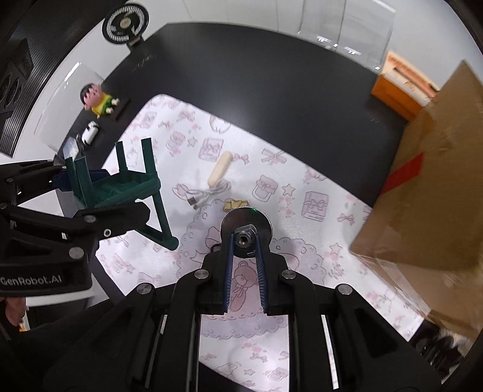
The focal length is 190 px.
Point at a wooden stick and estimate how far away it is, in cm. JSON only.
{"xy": [220, 168], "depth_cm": 29.2}
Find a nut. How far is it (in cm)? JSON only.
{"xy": [244, 233], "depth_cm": 12.3}
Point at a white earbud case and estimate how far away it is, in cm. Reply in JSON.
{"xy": [90, 134], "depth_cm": 36.3}
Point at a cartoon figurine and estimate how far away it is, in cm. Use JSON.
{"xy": [96, 99], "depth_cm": 34.9}
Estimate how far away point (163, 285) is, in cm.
26.9
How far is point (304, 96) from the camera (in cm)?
30.1
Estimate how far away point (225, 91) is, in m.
0.332
